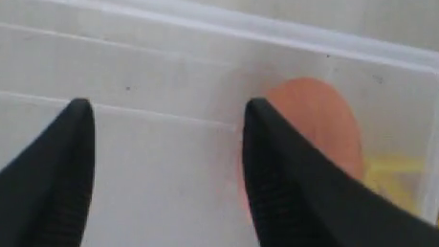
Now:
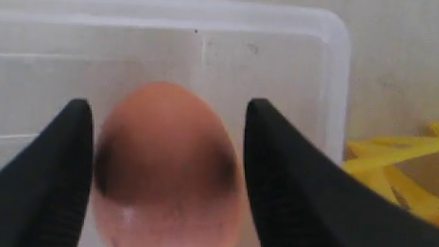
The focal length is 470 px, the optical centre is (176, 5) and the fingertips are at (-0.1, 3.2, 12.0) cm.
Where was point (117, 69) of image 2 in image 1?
[259, 77]
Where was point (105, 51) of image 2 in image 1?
[250, 61]
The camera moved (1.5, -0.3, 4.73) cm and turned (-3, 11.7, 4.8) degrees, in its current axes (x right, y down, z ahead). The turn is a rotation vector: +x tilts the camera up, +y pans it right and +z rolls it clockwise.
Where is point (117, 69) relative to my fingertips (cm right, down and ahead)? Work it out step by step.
Match in image 1: (259, 77)
Lens distortion: small
Without the rotation = (259, 77) rotated by (3, -11.7, -4.8) degrees = (167, 48)
Shift in x = 167 - 117 = 50 px
Pixels from centre = 167 - 176 = -9 px
Depth = (focal length * move right - pixels from centre * move ahead) / shift = (470 * 1.5 - (-9) * 4.73) / 50 = (705 - (-42.57)) / 50 = 747.57 / 50 = 15.0 cm
Right of the camera = (x - centre x) * depth / focal length = (117 - 176) * 15.0 / 470 = -1.9 cm
Down from the camera = (y - centre y) * depth / focal length = (69 - 5) * 15.0 / 470 = 2.0 cm
From the fingertips = (right, down, depth) - fingertips = (-1.9, 2.0, 15.0) - (-0.1, 3.2, 12.0) = (-1.8, -1.2, 3.0) cm
Is that point where the fingertips would close? no
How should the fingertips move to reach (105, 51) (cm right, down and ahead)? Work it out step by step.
Match in image 1: (250, 61)
Lens distortion: small
Without the rotation = (250, 61) rotated by (3, -11.7, -4.8) degrees = (157, 33)
Shift in x = 157 - 105 = 52 px
Pixels from centre = 157 - 176 = -19 px
Depth = (focal length * move right - pixels from centre * move ahead) / shift = (470 * 1.5 - (-19) * 4.73) / 52 = (705 - (-89.87)) / 52 = 794.87 / 52 = 15.3 cm
Right of the camera = (x - centre x) * depth / focal length = (105 - 176) * 15.3 / 470 = -2.3 cm
Down from the camera = (y - centre y) * depth / focal length = (51 - 5) * 15.3 / 470 = 1.5 cm
From the fingertips = (right, down, depth) - fingertips = (-2.3, 1.5, 15.3) - (-0.1, 3.2, 12.0) = (-2.2, -1.7, 3.3) cm
Is that point where the fingertips would close? no
